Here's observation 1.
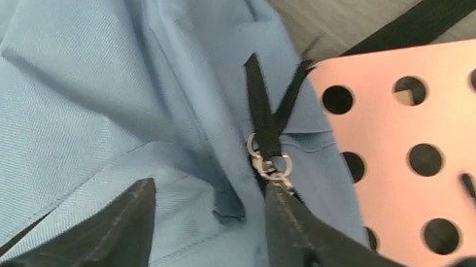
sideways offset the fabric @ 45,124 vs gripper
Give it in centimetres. Left 7.4 cm
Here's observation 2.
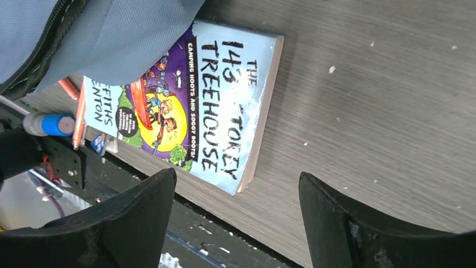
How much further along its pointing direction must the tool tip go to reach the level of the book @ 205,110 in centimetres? Approximately 8.6 cm
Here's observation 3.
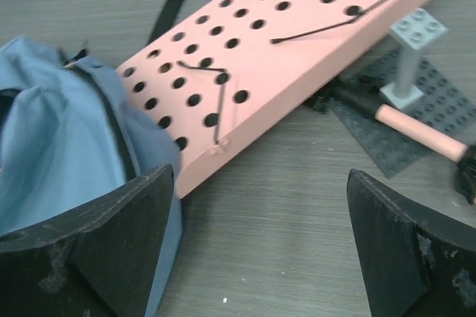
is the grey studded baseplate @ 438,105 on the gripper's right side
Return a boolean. True
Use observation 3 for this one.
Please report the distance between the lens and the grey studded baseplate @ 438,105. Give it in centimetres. Approximately 39.9 cm
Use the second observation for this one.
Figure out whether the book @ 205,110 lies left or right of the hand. Left
